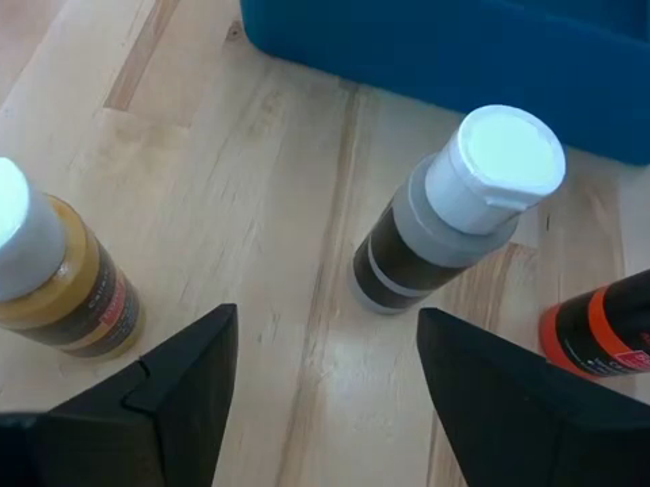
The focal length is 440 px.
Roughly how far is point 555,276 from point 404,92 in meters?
0.118

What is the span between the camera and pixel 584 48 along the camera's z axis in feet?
0.611

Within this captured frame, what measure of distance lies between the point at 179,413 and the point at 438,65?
199 mm

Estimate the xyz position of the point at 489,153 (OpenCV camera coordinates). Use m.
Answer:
(0.038, -0.021, 0.104)

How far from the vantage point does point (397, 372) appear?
183 millimetres

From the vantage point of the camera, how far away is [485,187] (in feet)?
0.335

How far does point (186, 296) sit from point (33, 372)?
6.3 centimetres

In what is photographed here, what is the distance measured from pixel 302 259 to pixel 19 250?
122 millimetres

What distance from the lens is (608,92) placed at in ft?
0.673

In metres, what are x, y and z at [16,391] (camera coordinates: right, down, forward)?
(-0.115, 0.055, 0.153)

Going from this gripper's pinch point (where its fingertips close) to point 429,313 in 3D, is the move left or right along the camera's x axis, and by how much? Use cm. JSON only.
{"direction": "right", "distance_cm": 2.3}

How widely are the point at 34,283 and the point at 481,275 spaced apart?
178 mm

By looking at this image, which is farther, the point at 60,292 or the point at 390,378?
the point at 390,378

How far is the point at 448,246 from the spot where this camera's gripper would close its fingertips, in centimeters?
4.0

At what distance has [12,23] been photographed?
0.213 metres

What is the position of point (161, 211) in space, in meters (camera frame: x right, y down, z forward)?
(-0.073, -0.014, 0.190)

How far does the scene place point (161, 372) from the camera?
0.069 metres

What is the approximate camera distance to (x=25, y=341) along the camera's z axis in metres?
0.160

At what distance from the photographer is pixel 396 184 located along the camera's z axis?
0.713 feet

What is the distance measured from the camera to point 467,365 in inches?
3.32

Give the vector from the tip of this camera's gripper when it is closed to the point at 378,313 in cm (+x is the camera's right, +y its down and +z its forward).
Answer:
(2.1, 1.0, 8.0)

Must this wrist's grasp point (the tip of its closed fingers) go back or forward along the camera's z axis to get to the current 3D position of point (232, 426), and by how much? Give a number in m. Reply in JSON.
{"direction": "forward", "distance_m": 0.053}

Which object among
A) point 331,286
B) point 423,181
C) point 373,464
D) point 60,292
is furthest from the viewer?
point 331,286

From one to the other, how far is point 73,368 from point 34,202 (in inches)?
3.97

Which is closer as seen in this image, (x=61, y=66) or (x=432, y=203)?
(x=432, y=203)

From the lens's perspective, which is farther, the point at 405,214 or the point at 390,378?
the point at 390,378

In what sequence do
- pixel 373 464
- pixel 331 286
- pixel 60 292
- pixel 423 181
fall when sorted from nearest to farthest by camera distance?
pixel 60 292
pixel 423 181
pixel 373 464
pixel 331 286
